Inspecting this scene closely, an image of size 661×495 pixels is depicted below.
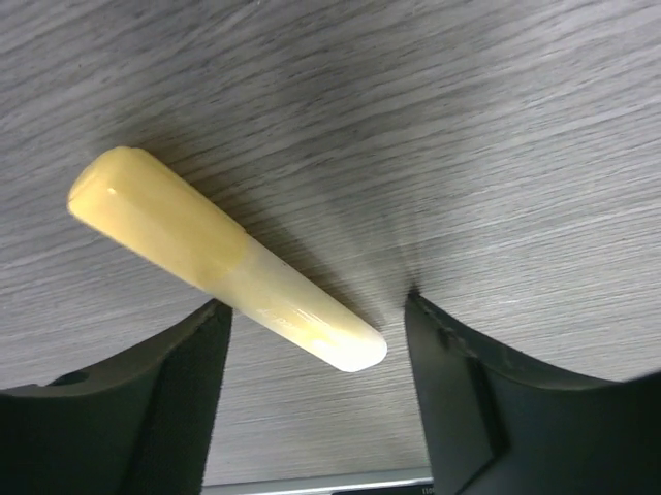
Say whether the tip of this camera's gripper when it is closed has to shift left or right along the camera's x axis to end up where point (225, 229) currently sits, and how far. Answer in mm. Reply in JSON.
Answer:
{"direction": "left", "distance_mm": 26}

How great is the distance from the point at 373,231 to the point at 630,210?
0.076 metres

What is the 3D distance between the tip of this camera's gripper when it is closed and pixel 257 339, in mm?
41

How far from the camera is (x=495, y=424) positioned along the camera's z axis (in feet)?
0.241

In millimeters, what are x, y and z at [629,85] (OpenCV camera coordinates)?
(68, -37, 91)

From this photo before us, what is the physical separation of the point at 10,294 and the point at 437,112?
0.164 metres

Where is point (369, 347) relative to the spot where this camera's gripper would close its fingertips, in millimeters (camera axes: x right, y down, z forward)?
(17, 18, 3)

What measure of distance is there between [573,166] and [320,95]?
7.0cm

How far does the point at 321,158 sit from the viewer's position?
0.107m

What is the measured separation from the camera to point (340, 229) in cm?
12.5

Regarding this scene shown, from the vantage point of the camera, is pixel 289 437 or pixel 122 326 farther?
pixel 289 437

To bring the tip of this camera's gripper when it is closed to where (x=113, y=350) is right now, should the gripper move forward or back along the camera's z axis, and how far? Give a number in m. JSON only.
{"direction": "forward", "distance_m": 0.031}

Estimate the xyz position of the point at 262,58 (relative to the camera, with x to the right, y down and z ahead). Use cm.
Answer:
(-1.5, -4.2, 8.8)

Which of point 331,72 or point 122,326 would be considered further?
point 122,326

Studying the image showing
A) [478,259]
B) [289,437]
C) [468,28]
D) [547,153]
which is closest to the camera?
[468,28]

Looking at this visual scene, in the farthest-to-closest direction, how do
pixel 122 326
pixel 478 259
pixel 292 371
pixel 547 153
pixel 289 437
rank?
pixel 289 437 → pixel 292 371 → pixel 122 326 → pixel 478 259 → pixel 547 153

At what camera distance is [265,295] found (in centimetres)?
12.4

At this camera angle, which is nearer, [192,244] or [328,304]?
[192,244]

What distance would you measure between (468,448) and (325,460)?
0.233 meters

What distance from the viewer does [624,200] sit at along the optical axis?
0.115 meters

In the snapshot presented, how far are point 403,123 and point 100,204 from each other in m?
0.075

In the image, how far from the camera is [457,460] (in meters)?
0.094

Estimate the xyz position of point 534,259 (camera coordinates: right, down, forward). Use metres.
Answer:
(0.067, 0.003, 0.134)

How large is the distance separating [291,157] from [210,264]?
3.7 centimetres

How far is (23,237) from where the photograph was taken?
13.0 cm

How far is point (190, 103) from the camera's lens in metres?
0.096

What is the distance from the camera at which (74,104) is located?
0.097 meters
